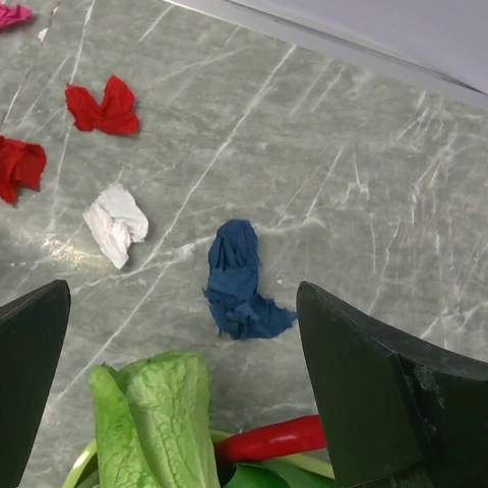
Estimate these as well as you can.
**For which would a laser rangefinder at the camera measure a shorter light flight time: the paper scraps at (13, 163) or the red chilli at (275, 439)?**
The red chilli

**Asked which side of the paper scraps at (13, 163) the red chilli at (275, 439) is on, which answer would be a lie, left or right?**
Left

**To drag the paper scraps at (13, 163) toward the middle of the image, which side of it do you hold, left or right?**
Right

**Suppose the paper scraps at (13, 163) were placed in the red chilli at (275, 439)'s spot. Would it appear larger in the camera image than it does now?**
Yes

